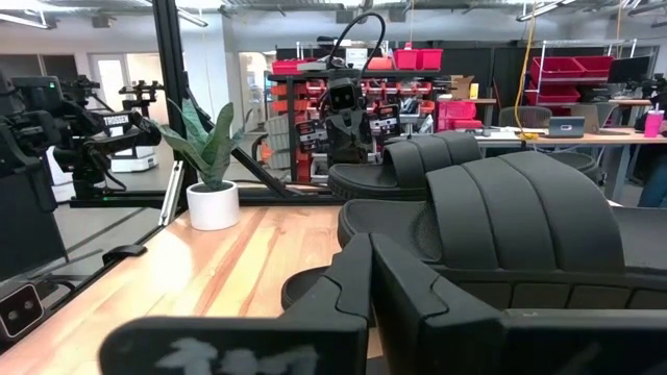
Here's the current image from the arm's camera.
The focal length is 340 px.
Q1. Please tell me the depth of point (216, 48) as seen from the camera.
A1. 420 centimeters.

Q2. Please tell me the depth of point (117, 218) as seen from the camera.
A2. 271 centimeters.

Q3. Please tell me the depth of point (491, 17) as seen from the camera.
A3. 386 centimeters.

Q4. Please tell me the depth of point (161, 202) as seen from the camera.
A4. 77 centimeters.

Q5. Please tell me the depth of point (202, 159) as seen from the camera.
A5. 61 centimeters.

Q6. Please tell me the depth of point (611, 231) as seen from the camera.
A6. 14 centimeters.

